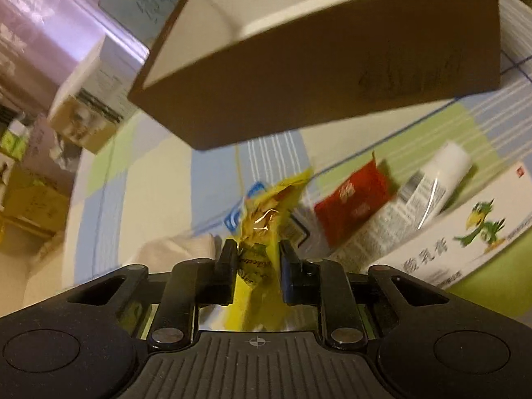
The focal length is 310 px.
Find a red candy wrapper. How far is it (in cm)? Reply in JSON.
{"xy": [342, 213], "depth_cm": 21.1}
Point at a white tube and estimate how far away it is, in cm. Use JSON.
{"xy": [424, 194], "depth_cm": 18.3}
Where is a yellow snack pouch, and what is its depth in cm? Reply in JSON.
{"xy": [261, 272], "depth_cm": 12.8}
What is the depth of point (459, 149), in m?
0.173
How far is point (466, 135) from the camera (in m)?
0.199
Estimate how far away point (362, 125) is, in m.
0.262
